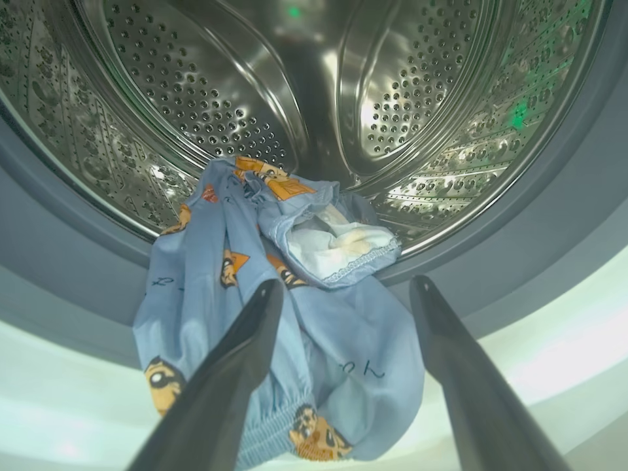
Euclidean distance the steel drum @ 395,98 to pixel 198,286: 38.1 cm.
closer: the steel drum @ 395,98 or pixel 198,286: Pixel 198,286.
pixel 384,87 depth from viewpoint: 41.7 cm.
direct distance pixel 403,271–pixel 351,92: 29.1 cm.
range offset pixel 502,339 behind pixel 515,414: 12.5 cm.
